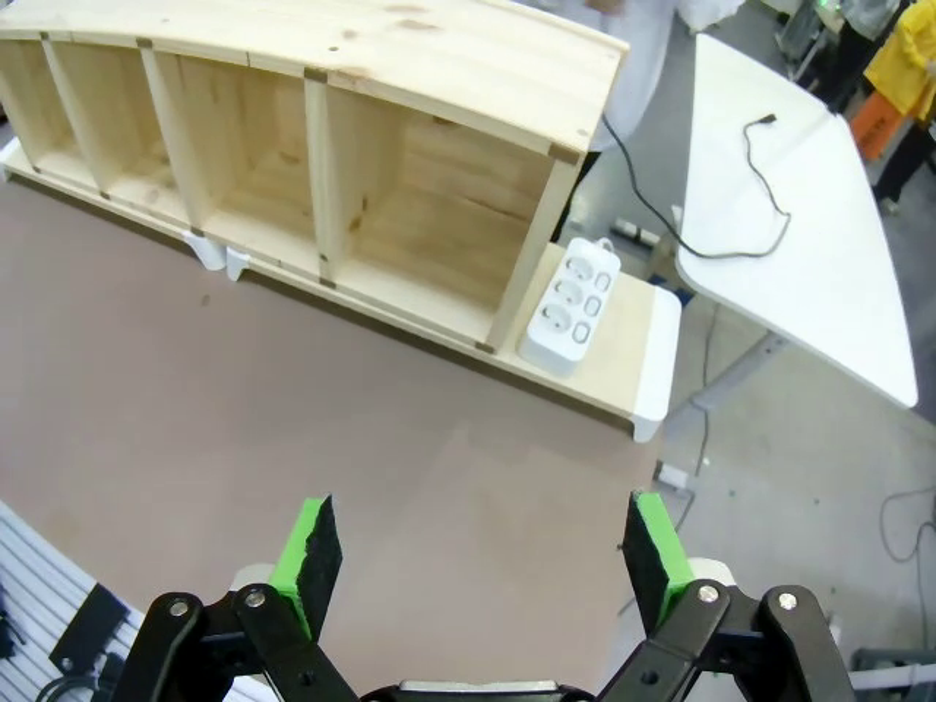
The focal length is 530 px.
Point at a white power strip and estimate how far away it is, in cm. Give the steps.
Location: (571, 310)
Opposite edges: (545, 289), (600, 317)
Apparent size = √((600 − 545)² + (317 − 289)²) = 62 px
Real size ≈ 7.0 cm
Depth = focal length × real size / apparent size = 530 × 7.0 / 62 = 59.8 cm
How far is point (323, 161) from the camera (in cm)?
42.4
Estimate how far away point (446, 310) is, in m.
0.579
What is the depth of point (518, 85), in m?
0.355
